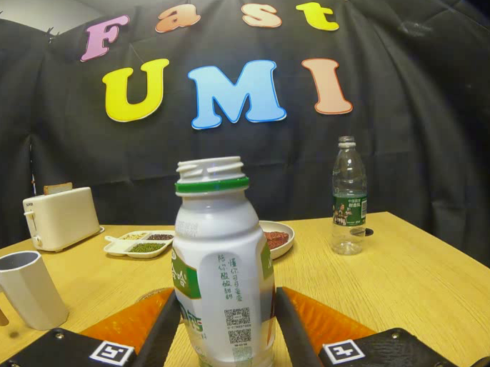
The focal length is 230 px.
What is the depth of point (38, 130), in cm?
97.7
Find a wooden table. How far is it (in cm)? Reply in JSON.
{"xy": [411, 292], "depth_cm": 20.1}
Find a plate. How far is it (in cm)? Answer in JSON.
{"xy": [281, 237], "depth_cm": 45.5}
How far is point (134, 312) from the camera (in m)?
0.104
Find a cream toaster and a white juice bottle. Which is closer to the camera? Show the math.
Cream toaster: at (61, 218), depth ~ 55.7 cm
White juice bottle: at (225, 277), depth ~ 10.6 cm
Compare the depths: 10.6 < 55.7
Closer to the camera: white juice bottle
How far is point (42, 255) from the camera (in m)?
0.472
